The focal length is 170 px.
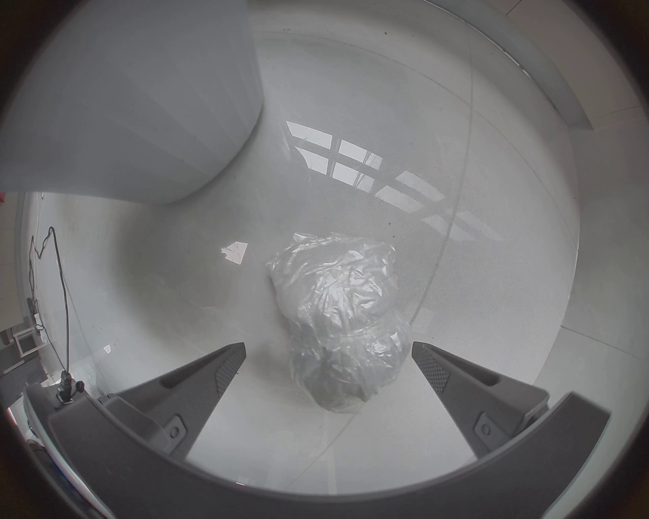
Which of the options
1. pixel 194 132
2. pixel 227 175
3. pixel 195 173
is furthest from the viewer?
pixel 227 175

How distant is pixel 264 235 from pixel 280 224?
16 millimetres

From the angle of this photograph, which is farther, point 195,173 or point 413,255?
point 413,255

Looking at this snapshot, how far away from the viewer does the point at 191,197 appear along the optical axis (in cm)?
13.4

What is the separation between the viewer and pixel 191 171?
4.04 inches

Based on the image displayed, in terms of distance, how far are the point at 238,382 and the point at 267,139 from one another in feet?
0.773

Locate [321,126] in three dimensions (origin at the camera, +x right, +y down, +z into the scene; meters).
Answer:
(-0.003, -0.121, 0.135)

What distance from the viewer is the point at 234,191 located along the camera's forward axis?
0.445 feet

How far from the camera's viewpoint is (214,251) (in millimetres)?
137

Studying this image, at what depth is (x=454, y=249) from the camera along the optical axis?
14.9 centimetres

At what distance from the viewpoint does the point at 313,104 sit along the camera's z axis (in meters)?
0.133

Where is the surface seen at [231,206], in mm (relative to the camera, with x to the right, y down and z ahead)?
(-81, -46, 137)

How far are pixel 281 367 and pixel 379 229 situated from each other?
0.152 metres

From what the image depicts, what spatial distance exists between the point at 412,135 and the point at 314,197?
0.387ft

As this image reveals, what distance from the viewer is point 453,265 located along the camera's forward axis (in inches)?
5.91

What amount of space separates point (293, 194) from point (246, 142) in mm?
70

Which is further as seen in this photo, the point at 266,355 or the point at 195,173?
the point at 266,355

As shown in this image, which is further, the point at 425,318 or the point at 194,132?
the point at 425,318

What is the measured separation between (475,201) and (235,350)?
0.244 metres

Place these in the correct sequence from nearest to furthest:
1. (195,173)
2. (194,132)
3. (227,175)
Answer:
(194,132)
(195,173)
(227,175)

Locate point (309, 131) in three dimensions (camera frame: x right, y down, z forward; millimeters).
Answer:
(-14, -115, 135)

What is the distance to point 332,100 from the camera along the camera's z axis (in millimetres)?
133

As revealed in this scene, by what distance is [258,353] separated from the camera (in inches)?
5.63
